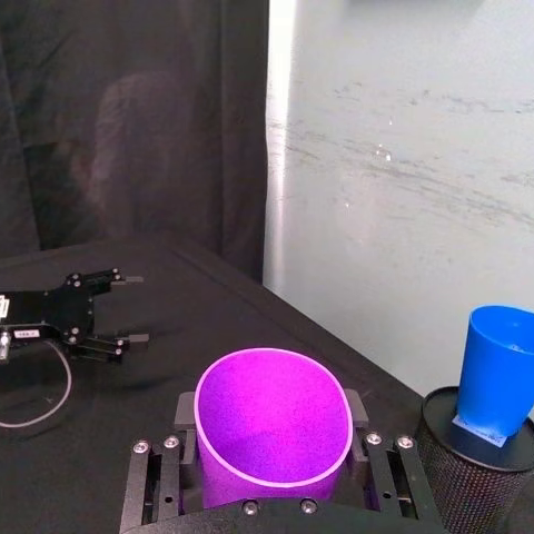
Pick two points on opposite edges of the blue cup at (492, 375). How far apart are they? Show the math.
True span ≈ 9.5 cm
Edges: (463, 421), (532, 313)
Span in the image = sqrt((532 - 463)^2 + (421 - 313)^2) = 128 px
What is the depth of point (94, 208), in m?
0.87
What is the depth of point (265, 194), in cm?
104.4
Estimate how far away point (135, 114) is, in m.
0.83
